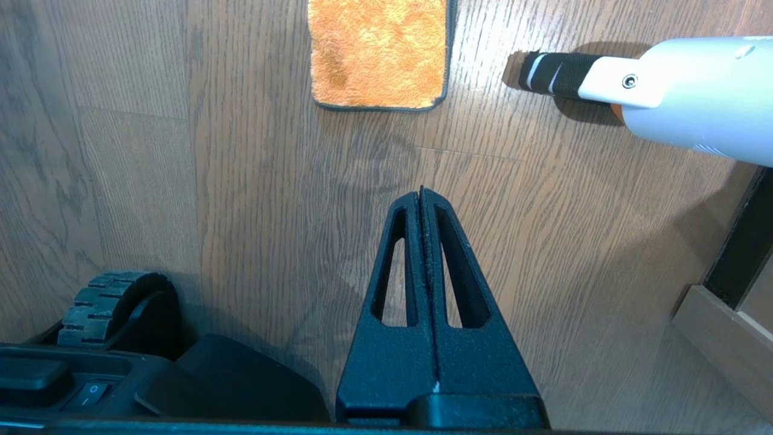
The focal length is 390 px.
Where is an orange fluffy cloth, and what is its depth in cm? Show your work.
Pixel: (379, 38)
Endpoints: (311, 54), (449, 54)
Size in pixels = 449 - 311 = 138 px
Real size ~ 13.9 cm
Distance = focal length * real size / size in pixels = 390 * 13.9 / 138 = 39.3 cm
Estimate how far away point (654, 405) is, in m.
0.552
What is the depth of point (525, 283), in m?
0.487
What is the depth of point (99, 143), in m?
0.447
